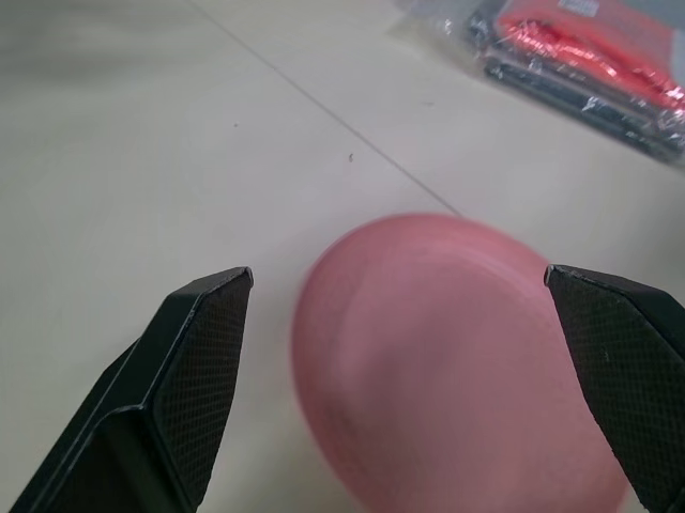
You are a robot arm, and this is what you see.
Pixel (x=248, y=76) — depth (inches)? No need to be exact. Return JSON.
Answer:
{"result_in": 16}
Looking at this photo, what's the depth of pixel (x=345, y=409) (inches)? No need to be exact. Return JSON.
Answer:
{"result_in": 8}
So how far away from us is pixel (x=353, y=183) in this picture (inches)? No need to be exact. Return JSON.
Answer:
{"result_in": 13}
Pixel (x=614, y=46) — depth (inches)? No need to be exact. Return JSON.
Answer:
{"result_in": 15}
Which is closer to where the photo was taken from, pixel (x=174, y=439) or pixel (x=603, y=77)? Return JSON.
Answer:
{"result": "pixel (x=174, y=439)"}
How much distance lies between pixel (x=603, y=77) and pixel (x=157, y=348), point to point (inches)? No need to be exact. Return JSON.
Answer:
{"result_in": 18}
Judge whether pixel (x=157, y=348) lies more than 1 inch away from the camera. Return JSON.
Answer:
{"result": true}
